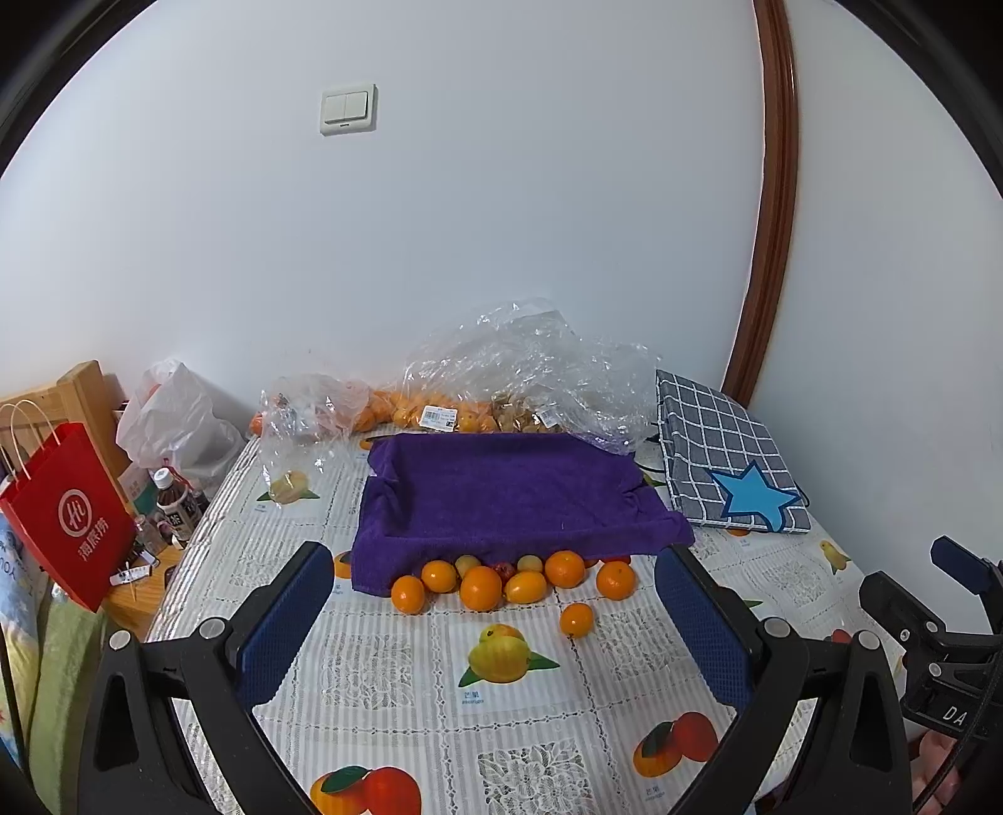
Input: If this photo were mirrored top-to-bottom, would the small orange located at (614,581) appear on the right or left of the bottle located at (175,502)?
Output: right
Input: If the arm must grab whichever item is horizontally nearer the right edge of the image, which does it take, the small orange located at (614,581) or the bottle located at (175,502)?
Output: the small orange
